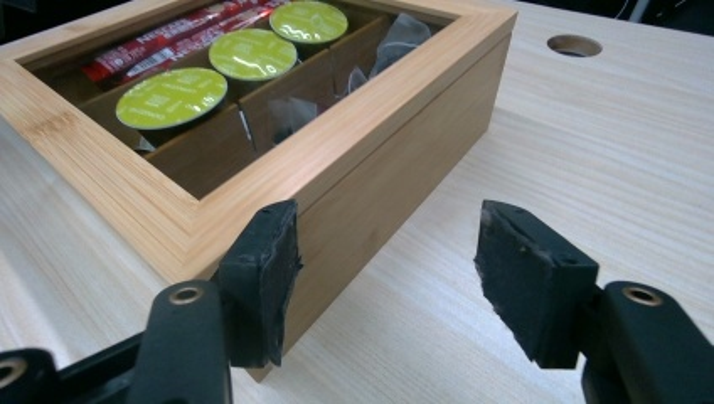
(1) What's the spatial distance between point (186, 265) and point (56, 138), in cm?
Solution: The distance is about 9.8 centimeters.
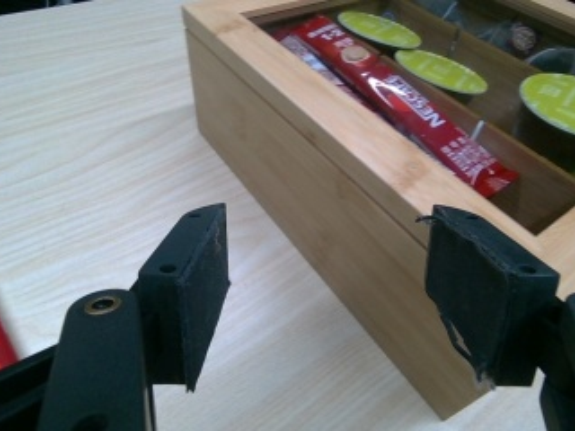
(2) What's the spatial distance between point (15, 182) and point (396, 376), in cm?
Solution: The distance is about 24.3 centimeters.
